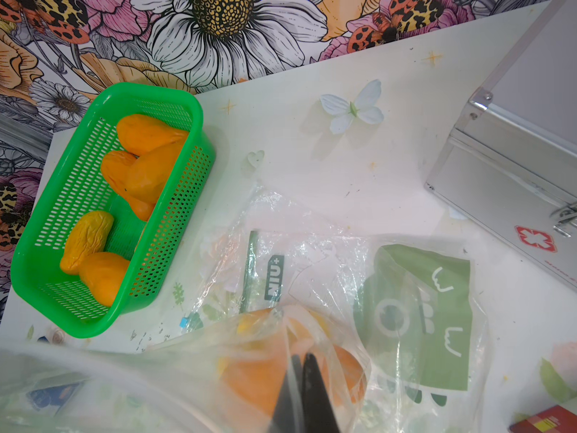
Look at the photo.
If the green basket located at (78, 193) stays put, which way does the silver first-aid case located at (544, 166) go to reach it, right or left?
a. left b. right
a
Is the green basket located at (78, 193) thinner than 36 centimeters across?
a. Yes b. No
a
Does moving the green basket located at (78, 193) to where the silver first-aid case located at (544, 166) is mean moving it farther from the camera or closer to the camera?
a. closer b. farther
a
